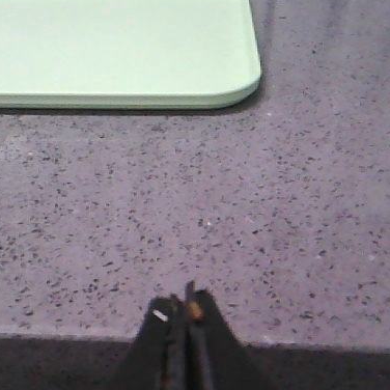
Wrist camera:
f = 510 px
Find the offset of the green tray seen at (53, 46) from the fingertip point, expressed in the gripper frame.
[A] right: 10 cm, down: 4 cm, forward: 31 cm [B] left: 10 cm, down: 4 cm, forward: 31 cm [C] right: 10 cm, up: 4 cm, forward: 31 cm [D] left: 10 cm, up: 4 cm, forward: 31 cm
[D] left: 10 cm, up: 4 cm, forward: 31 cm
